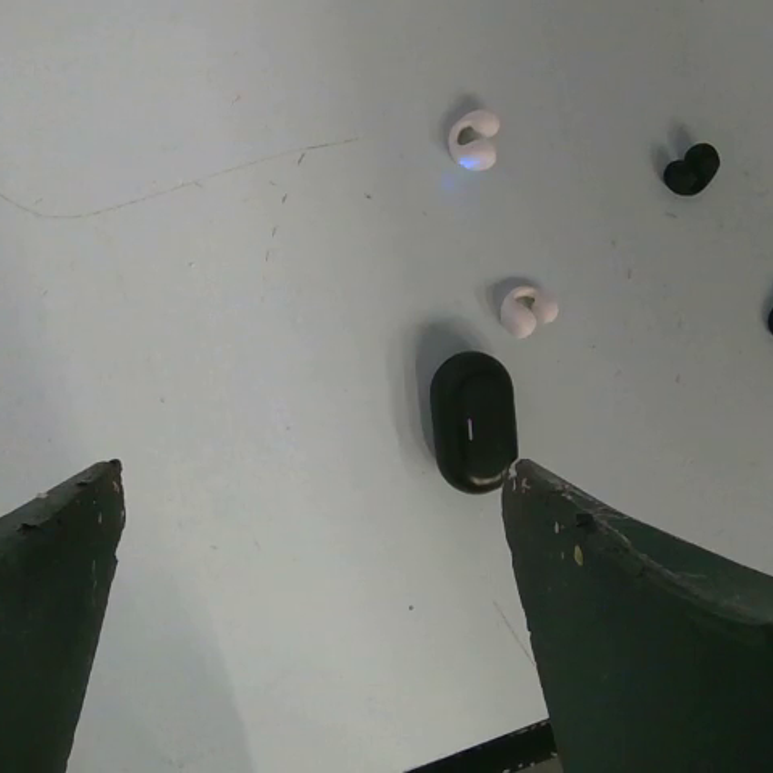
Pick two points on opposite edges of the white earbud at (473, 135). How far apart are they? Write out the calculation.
Real size ~ 2.7 cm
Opposite edges: (473, 111), (473, 169)
Apparent size = 169 - 111 = 58 px
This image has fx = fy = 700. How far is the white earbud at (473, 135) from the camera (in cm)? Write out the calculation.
Distance = focal length * real size / apparent size = 700 * 2.7 / 58 = 32.6 cm
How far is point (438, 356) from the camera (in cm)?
33.4
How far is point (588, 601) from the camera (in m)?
0.100
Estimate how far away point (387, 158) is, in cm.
32.1
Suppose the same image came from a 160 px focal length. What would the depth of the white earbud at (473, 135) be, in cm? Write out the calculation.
Distance = focal length * real size / apparent size = 160 * 2.7 / 58 = 7.4 cm
